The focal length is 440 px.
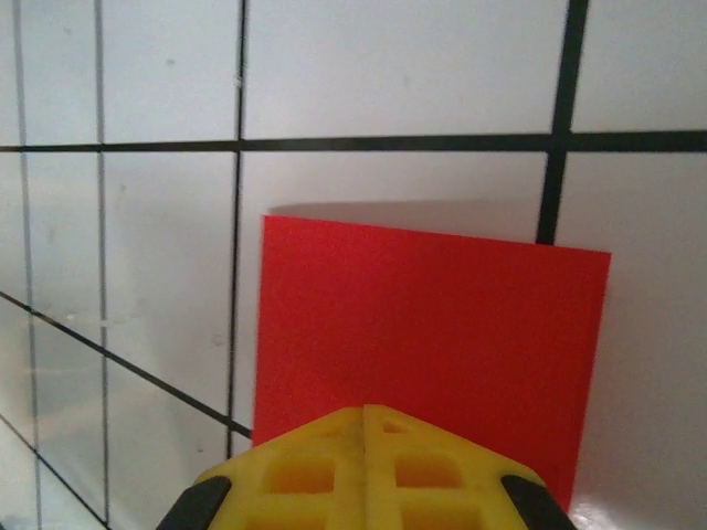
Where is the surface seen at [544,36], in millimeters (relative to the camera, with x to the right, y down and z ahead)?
(39, -48, 88)

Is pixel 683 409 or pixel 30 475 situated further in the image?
pixel 30 475

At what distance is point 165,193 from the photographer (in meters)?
0.174

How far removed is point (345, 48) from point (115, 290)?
6.26 inches

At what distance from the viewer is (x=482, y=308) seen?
87mm

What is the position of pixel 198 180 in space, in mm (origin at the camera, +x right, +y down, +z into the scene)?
(-57, -33, 161)

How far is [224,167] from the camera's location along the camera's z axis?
0.496 feet

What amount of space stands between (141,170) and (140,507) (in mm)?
161

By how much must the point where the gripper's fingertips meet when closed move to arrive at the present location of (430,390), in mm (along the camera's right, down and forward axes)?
(15, -8, 1)

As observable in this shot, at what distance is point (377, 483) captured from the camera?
62 millimetres

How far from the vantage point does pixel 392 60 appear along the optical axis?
109 millimetres

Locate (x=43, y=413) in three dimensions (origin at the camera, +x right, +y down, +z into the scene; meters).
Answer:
(-0.201, 0.093, 0.280)

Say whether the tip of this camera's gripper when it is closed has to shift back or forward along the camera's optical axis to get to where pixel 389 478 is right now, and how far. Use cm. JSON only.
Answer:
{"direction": "back", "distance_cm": 3.0}

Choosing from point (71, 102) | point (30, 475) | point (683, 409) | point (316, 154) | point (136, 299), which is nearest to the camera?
point (683, 409)

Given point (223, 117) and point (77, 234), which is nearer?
point (223, 117)

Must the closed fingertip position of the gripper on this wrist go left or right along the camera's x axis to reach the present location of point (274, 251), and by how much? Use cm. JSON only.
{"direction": "left", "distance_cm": 2.4}

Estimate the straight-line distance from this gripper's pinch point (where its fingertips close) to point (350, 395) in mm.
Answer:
14

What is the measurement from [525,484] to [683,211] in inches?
2.21

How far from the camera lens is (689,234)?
0.077 meters

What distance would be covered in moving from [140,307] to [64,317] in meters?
0.088

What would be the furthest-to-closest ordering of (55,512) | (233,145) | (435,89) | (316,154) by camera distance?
(55,512)
(233,145)
(316,154)
(435,89)

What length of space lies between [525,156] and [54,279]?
26.4cm

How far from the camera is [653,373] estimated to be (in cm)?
8.2

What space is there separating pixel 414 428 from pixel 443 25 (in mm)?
89

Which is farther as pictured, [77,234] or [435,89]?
[77,234]

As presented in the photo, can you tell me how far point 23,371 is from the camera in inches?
11.68

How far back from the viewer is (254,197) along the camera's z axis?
0.144 meters
